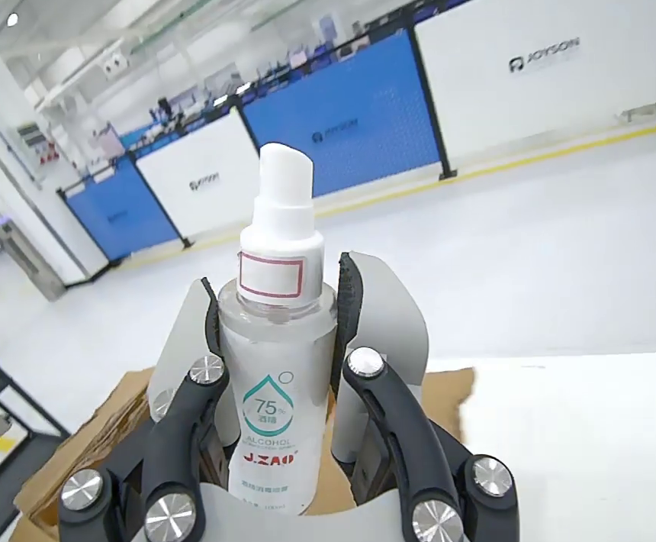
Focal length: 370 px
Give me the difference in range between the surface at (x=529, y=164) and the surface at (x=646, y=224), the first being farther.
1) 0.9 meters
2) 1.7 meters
1)
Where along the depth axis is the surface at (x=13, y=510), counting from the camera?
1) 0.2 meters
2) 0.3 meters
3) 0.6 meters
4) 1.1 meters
4)
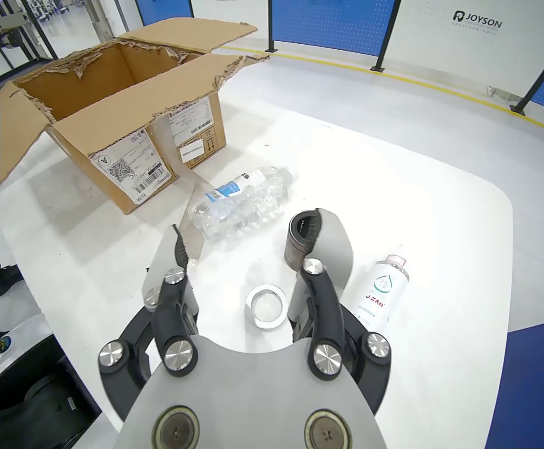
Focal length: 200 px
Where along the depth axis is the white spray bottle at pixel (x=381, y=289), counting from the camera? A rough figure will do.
0.2 meters
